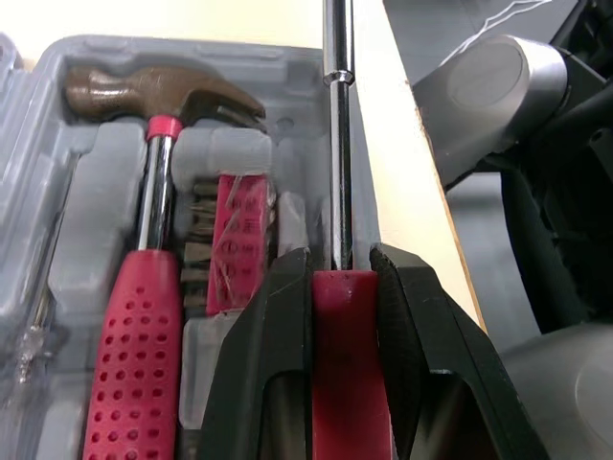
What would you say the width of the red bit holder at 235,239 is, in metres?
0.016 metres
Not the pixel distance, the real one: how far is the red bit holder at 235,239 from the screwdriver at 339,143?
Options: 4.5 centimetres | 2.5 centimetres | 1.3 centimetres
4.5 centimetres
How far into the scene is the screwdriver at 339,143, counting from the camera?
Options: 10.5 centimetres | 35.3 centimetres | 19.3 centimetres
10.5 centimetres
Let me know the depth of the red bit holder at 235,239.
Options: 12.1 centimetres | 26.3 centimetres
12.1 centimetres
